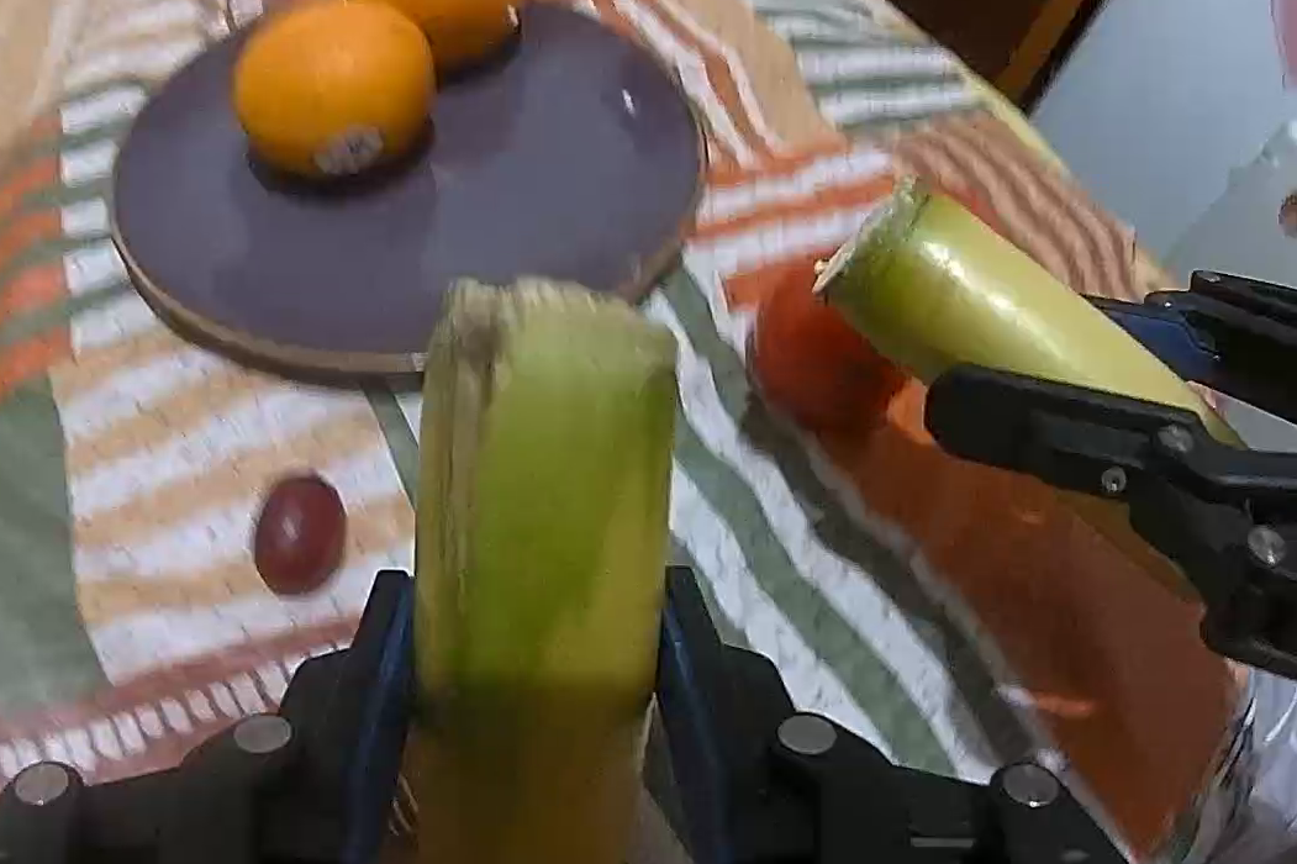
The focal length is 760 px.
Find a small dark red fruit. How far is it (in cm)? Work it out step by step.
Position in the image: (300, 523)
Edges: (299, 473), (299, 594)
Size in pixels = 594 − 473 = 121 px
True size ≈ 2.7 cm
Distance = focal length × true size ÷ size in pixels = 760 × 2.7 ÷ 121 = 17.0 cm
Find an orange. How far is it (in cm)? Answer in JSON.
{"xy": [335, 83], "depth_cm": 19.8}
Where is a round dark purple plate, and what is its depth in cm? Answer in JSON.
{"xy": [560, 161], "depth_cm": 24.1}
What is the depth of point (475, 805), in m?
0.094
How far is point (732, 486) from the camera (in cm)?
18.4
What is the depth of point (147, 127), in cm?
22.0
